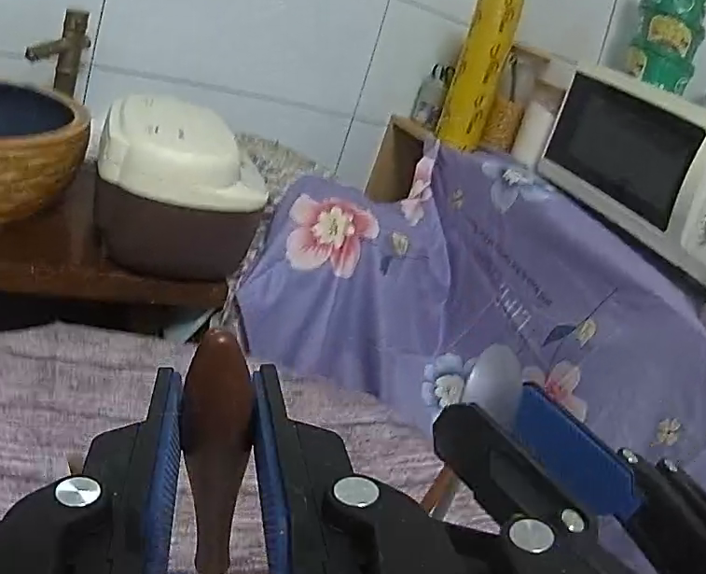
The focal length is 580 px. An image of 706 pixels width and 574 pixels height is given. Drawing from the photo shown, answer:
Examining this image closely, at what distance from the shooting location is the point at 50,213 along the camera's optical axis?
757mm

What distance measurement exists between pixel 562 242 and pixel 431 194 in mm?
329

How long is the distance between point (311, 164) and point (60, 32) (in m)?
0.566

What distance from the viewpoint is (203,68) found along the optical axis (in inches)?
41.33

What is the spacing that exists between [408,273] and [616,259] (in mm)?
338

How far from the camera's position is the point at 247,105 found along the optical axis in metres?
1.136

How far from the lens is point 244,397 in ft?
0.370

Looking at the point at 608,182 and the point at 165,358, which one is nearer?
the point at 165,358

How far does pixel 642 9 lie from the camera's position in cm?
90.2

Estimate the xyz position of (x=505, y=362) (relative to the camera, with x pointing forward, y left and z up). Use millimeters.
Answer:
(167, -46, -23)

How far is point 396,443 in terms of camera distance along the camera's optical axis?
23.42 inches

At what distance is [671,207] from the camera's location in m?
0.820

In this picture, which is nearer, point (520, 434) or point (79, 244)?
point (520, 434)

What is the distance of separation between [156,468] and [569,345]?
0.850m

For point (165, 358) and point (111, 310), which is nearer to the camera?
point (165, 358)

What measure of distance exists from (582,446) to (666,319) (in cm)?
68.3

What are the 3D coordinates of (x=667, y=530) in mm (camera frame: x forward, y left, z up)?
(148, -102, -76)

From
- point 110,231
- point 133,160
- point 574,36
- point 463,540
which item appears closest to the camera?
point 463,540

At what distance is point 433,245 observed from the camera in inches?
42.29

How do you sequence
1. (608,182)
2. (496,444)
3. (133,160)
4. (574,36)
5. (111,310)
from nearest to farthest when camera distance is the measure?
(496,444)
(133,160)
(111,310)
(608,182)
(574,36)

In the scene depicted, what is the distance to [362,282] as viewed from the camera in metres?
0.845

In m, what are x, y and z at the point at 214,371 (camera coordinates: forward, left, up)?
(0.111, 0.027, -0.017)

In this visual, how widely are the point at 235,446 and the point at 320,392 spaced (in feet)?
1.711
